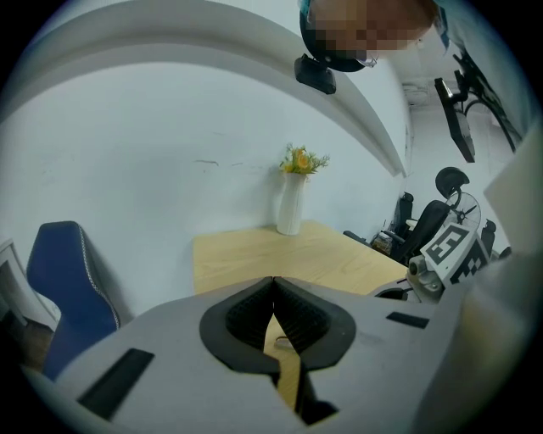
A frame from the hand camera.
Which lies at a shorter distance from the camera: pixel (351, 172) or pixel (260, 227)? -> pixel (260, 227)
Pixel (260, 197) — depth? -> 54.3 cm
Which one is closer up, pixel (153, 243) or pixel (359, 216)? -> pixel (153, 243)
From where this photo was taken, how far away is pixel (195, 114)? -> 31.9 cm
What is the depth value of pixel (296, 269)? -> 33.1 cm
